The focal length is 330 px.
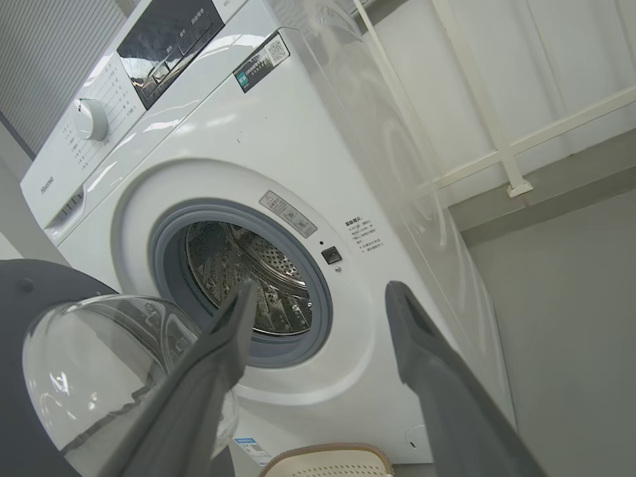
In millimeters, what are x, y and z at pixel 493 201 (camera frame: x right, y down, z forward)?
(575, -120, 1093)

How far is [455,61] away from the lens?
3.166ft

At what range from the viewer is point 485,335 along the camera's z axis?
0.571m

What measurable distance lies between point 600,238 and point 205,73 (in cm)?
95.0

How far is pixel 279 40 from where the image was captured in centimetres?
32.0

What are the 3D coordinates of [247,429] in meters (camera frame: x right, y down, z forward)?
(-0.150, 0.406, 0.695)

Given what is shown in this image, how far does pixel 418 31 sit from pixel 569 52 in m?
0.410

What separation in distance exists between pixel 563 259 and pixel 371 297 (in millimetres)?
662

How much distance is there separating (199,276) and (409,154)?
454 millimetres

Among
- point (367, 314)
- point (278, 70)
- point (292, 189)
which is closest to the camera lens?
point (278, 70)

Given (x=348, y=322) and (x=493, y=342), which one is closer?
(x=348, y=322)

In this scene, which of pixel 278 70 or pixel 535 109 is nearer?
pixel 278 70

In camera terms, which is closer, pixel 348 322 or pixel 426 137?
pixel 348 322

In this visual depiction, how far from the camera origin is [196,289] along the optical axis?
630 millimetres

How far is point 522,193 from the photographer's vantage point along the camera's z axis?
1.040 meters

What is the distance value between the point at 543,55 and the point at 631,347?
0.779 m

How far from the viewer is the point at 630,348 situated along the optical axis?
56.3 centimetres

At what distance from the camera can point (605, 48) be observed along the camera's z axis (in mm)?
856

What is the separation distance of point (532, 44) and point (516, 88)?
0.117 meters

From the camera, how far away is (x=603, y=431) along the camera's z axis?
0.485 metres

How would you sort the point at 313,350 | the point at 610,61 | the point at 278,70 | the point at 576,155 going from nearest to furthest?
the point at 278,70, the point at 313,350, the point at 610,61, the point at 576,155

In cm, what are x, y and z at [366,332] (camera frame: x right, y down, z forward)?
(6.9, 13.4, 47.5)

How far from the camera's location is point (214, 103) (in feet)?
1.223
